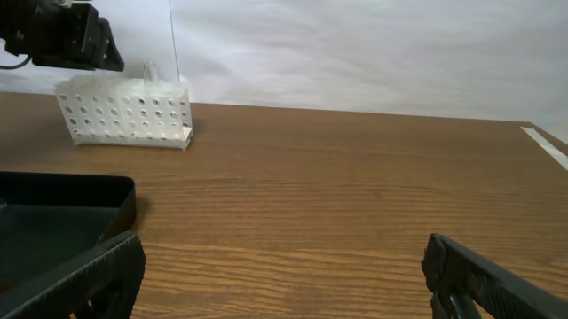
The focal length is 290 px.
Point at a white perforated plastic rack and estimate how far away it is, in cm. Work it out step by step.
Position in the image: (121, 111)
Opposite edges: (61, 109), (190, 114)
Size in pixels = √((190 - 61)² + (114 - 109)²) = 129 px
Actual size ≈ 18.7 cm
Distance = focal length · actual size / size in pixels = 290 · 18.7 / 129 = 42.0 cm
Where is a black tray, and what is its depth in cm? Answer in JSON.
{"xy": [64, 211], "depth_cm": 33.4}
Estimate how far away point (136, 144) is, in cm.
46.2
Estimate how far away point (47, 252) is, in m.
0.288
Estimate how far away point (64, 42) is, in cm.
33.7
